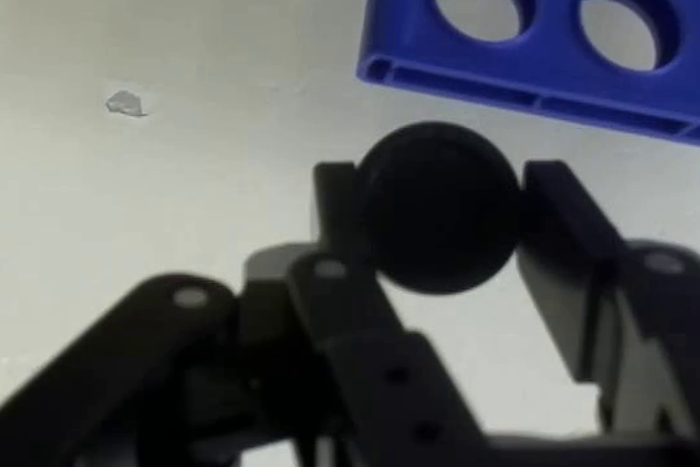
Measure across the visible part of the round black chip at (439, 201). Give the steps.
Actual span ≈ 3.1 cm
Endpoints: (433, 121), (446, 294)
Span in pixels = √((446 − 433)² + (294 − 121)²) = 173 px
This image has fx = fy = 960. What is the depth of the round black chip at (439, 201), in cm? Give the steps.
Depth = focal length × actual span ÷ span in pixels = 960 × 3.1 ÷ 173 = 17.2 cm
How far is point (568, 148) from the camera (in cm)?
35.9
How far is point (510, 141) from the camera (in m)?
0.355
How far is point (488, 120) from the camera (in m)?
0.353
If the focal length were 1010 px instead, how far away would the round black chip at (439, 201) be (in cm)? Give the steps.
Depth = focal length × actual span ÷ span in pixels = 1010 × 3.1 ÷ 173 = 18.1 cm
